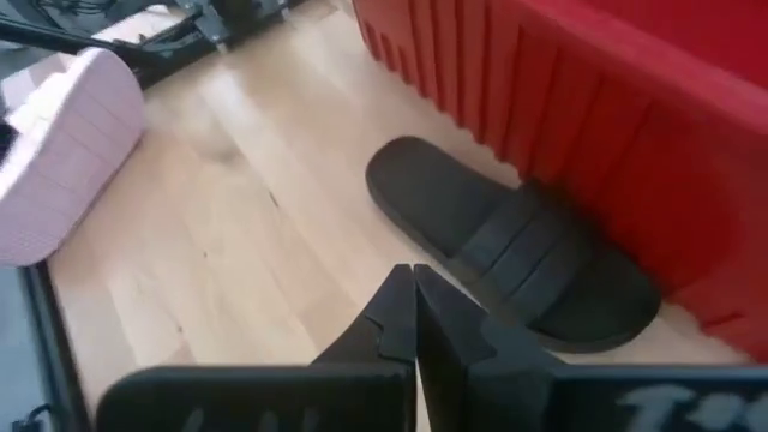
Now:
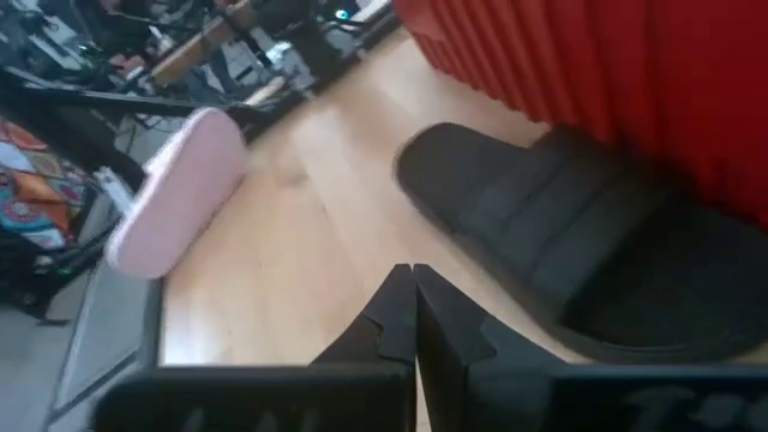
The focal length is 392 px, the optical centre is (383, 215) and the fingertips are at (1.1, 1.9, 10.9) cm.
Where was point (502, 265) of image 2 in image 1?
[488, 285]
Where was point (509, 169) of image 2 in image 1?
[493, 208]
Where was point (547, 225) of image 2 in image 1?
[527, 260]
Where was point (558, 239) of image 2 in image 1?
[534, 271]
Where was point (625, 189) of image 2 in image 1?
[574, 238]
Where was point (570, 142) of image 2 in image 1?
[536, 193]
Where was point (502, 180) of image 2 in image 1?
[491, 219]
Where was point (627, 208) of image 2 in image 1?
[576, 256]
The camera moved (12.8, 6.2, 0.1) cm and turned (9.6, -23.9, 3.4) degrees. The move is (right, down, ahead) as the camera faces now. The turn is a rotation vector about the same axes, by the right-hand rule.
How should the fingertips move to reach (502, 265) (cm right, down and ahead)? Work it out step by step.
Same point in image 1: (488, 285)
Lens distortion: small
Corrected for the turn = (488, 285) rotated by (-9.6, 23.9, -3.4) degrees = (720, 370)
Parallax in x = 720 − 502 = 218 px
Pixels from centre = 720 − 383 = 337 px
Depth = (focal length × move right − pixels from centre × move ahead) ÷ parallax = (392 × 12.8 − 337 × 0.1) ÷ 218 = (5017.6 − 33.7) ÷ 218 = 4983.9 ÷ 218 = 22.9 cm
Right of the camera = (x − centre x) × depth ÷ focal length = (502 − 383) × 22.9 ÷ 392 = 7.0 cm
Down from the camera = (y − centre y) × depth ÷ focal length = (265 − 215) × 22.9 ÷ 392 = 2.9 cm
Offset = (right, down, depth) − fingertips = (7.0, 2.9, 22.9) − (1.1, 1.9, 10.9) = (5.9, 1.0, 12.0) cm
Between the fingers? no
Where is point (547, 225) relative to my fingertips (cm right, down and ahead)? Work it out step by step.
Same point in image 1: (527, 260)
Lens distortion: small
Corrected for the turn = (527, 260) rotated by (-9.6, 23.9, -3.4) degrees = (781, 337)
Parallax in x = 781 − 547 = 234 px
Pixels from centre = 781 − 383 = 398 px
Depth = (focal length × move right − pixels from centre × move ahead) ÷ parallax = (392 × 12.8 − 398 × 0.1) ÷ 234 = (5017.6 − 39.8) ÷ 234 = 4977.8 ÷ 234 = 21.3 cm
Right of the camera = (x − centre x) × depth ÷ focal length = (547 − 383) × 21.3 ÷ 392 = 8.9 cm
Down from the camera = (y − centre y) × depth ÷ focal length = (225 − 215) × 21.3 ÷ 392 = 0.5 cm
Offset = (right, down, depth) − fingertips = (8.9, 0.5, 21.3) − (1.1, 1.9, 10.9) = (7.8, -1.4, 10.4) cm
Between the fingers? no
